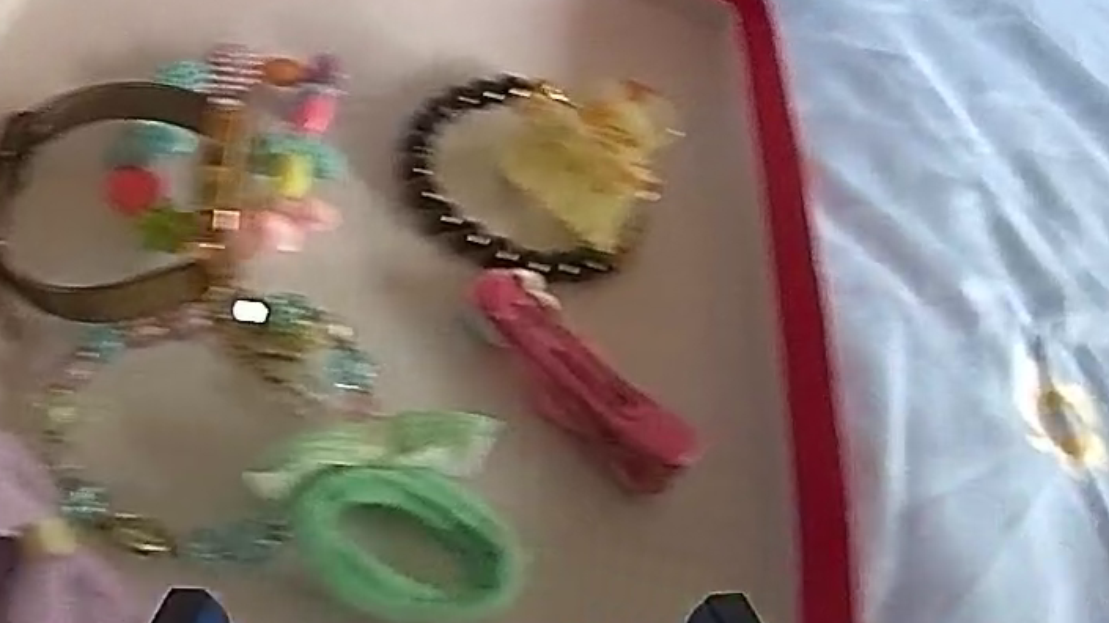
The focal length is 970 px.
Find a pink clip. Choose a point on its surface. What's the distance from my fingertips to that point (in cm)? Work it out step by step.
Where the fingertips would meet: at (455, 618), depth ≈ 13.1 cm
Pink clip: at (628, 428), depth ≈ 19.4 cm
Forward = object depth − fingertip depth = 19.4 − 13.1 = 6.3 cm
Right of the fingertips ≈ 3.5 cm
Down from the fingertips ≈ -2.2 cm
Distance = √(forward² + right² + down²) = √(6.3² + 3.5² + (-2.2)²) = 7.5 cm
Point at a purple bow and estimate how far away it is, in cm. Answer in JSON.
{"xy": [70, 612], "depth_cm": 14.3}
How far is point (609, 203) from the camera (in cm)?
21.1
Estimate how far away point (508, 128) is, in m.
0.244
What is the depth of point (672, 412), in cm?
19.9
